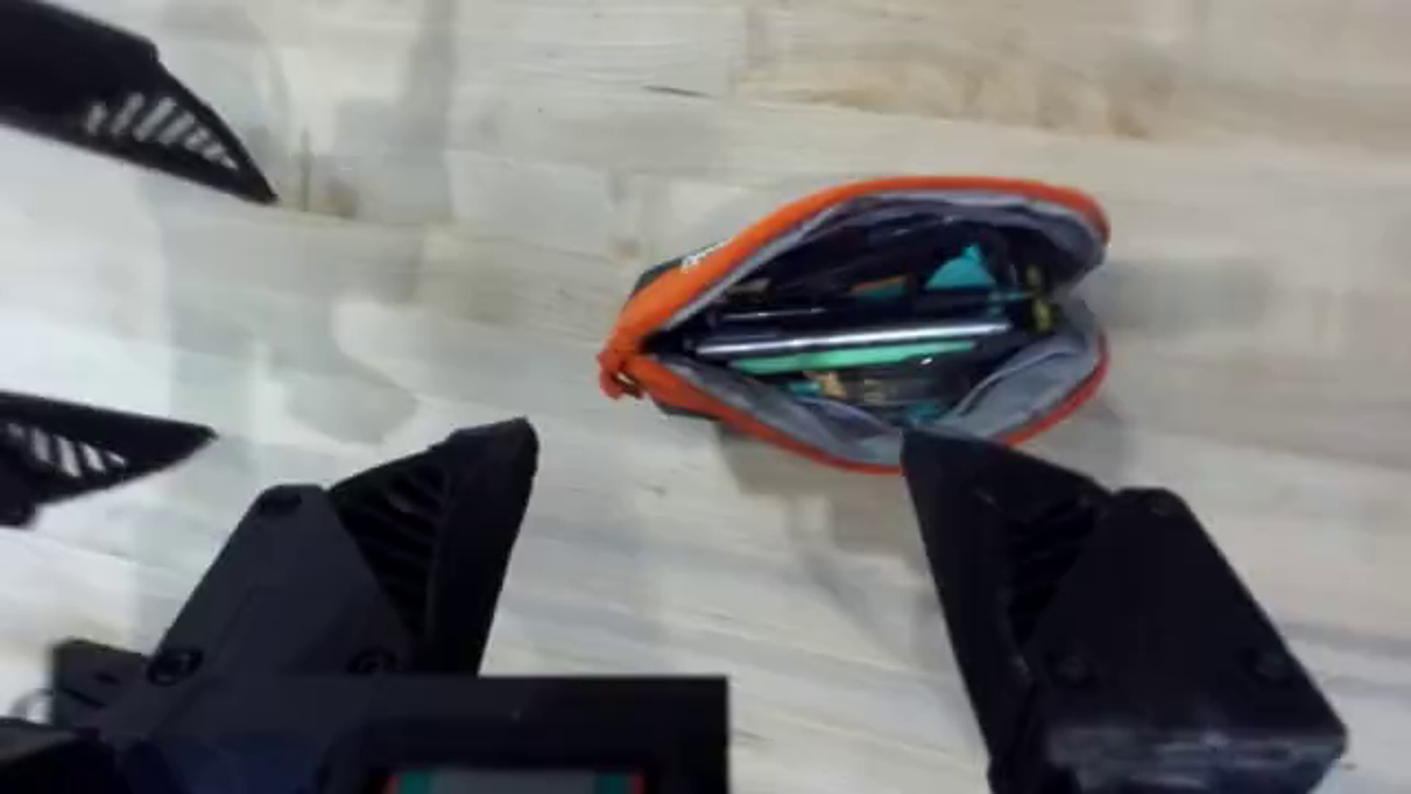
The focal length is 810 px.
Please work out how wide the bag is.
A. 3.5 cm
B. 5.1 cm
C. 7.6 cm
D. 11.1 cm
D
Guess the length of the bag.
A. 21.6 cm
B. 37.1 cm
A
